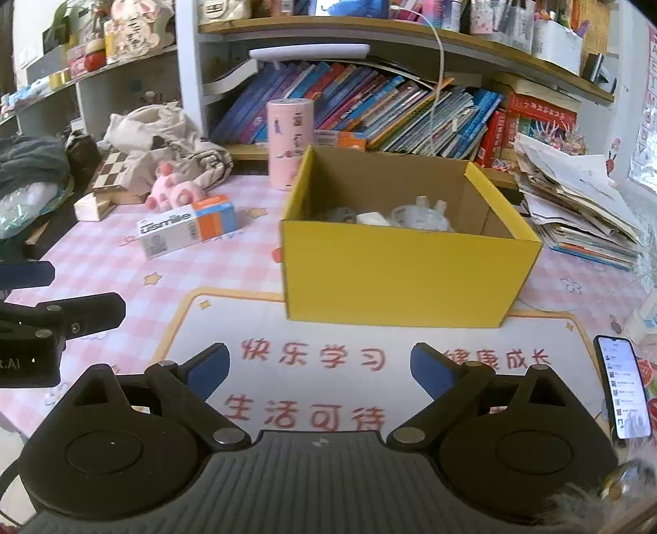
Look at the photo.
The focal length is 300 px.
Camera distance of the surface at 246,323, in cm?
Close to 31.2 cm.

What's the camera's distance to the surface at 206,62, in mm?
Approximately 530 mm.

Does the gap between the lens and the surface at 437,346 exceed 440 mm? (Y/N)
N

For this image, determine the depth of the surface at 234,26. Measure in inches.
16.8 in from the camera.

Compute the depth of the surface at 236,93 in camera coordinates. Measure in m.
About 0.605 m from the camera.

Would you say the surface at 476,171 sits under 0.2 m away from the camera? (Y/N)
N

